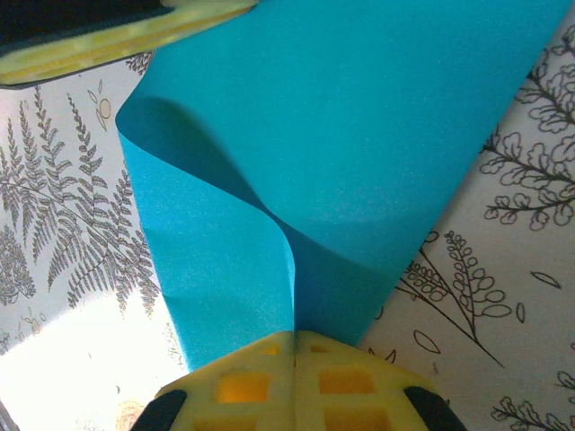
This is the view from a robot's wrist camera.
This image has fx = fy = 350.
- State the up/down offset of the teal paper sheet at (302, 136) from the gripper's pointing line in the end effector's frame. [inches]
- up: 2.1 inches
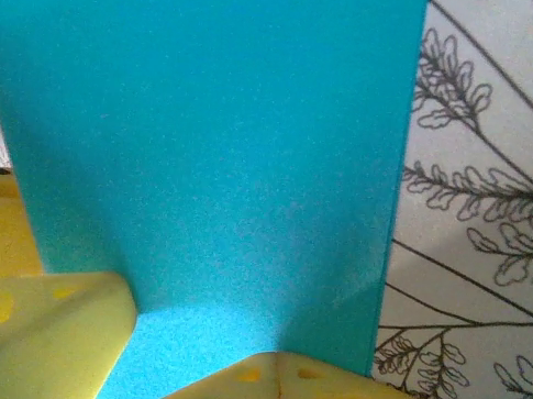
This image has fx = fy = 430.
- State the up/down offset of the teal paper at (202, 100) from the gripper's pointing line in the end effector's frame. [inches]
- up: 2.3 inches
